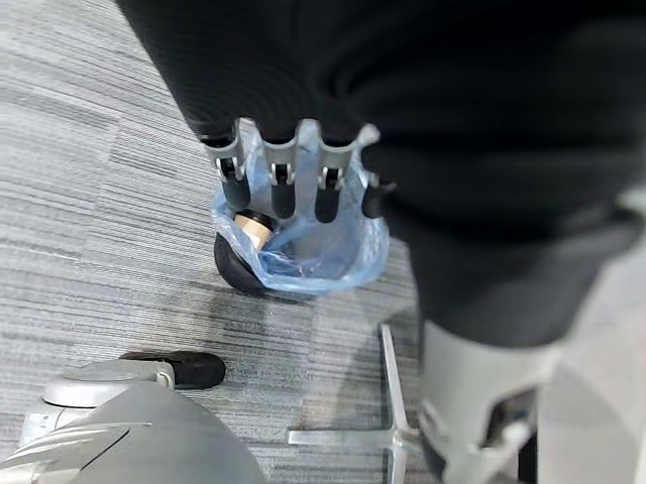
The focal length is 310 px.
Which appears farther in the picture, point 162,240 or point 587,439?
point 587,439

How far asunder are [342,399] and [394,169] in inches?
27.46

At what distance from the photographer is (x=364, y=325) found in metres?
0.733

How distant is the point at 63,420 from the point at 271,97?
337 mm

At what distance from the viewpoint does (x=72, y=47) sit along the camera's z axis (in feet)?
1.917

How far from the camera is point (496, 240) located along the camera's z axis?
5.3cm

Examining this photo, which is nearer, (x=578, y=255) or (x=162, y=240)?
(x=578, y=255)

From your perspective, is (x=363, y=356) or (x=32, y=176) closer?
(x=32, y=176)

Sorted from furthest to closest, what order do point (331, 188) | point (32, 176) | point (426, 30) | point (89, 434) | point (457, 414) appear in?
1. point (32, 176)
2. point (89, 434)
3. point (331, 188)
4. point (457, 414)
5. point (426, 30)

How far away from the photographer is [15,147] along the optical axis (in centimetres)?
52.7

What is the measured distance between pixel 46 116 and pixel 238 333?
0.513 metres

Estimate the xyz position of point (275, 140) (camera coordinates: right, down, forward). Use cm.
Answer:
(-2.4, -5.3, 14.0)

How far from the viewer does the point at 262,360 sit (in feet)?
2.062

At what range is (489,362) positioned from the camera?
2.42 inches

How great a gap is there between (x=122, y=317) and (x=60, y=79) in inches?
17.63

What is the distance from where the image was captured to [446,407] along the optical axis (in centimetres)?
7.1

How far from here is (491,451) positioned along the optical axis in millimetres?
67

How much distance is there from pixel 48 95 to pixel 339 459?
2.903 ft

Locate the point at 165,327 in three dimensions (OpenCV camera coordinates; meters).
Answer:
(-0.298, 0.121, 0.571)

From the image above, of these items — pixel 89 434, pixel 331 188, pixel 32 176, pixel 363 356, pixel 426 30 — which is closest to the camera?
pixel 426 30

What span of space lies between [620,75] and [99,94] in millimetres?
778

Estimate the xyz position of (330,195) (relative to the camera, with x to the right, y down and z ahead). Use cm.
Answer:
(0.0, -3.5, 16.9)

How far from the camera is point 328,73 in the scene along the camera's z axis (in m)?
0.062
